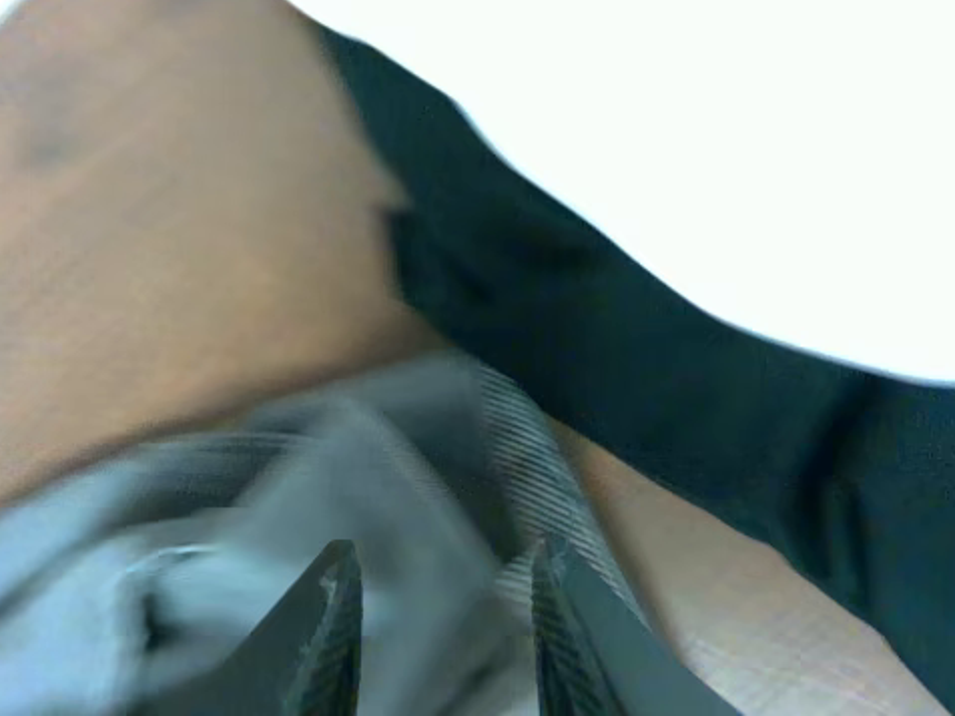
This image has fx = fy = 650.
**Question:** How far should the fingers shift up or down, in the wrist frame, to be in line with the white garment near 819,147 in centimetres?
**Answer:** Up by 5.1 cm.

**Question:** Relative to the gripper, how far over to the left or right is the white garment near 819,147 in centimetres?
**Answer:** Right by 9.2 cm.

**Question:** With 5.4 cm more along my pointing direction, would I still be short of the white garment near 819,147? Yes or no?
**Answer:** Yes.

